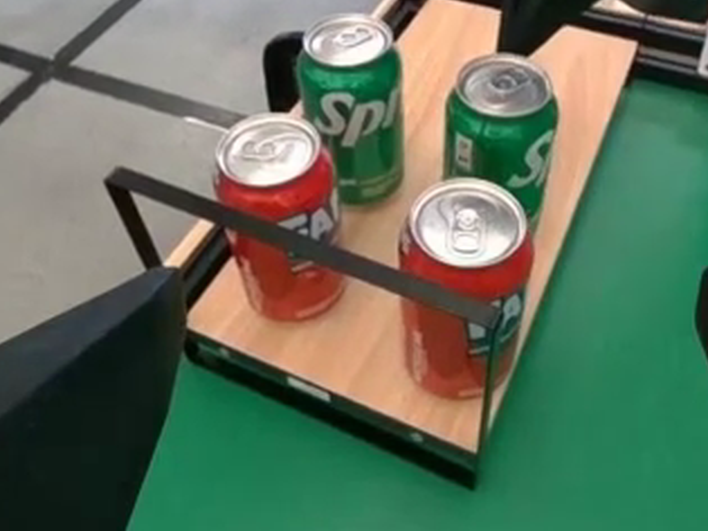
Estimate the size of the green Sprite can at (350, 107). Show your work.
Actual span ≈ 12.8 cm
Edge pixels: (347, 14), (354, 203)
Apparent span = √((354 - 347)² + (203 - 14)²) = 189 px
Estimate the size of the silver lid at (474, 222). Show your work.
Actual span ≈ 5.6 cm
Edge pixels: (410, 222), (527, 222)
Apparent span = 527 - 410 = 117 px
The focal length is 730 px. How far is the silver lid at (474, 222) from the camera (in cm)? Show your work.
Depth = focal length · actual span / apparent span = 730 · 5.6 / 117 = 34.9 cm
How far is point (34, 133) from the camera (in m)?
2.02
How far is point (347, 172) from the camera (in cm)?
48.6
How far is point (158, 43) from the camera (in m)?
2.33
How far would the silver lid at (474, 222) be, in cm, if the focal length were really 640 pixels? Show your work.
Depth = focal length · actual span / apparent span = 640 · 5.6 / 117 = 30.6 cm
